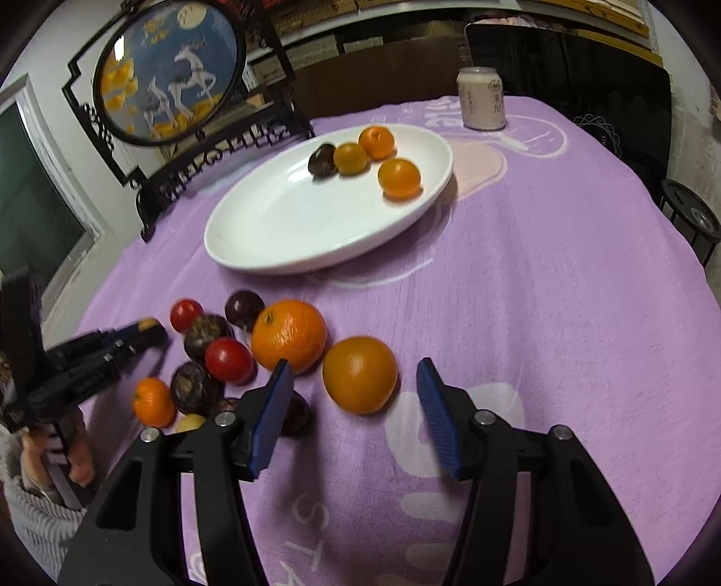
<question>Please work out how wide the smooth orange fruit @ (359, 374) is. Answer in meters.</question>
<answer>0.036 m</answer>
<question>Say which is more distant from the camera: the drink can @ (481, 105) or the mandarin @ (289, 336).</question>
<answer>The drink can</answer>
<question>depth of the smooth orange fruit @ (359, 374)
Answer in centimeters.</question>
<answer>11.8 cm</answer>
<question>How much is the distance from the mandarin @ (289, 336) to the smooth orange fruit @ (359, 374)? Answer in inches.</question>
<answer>1.8 in</answer>
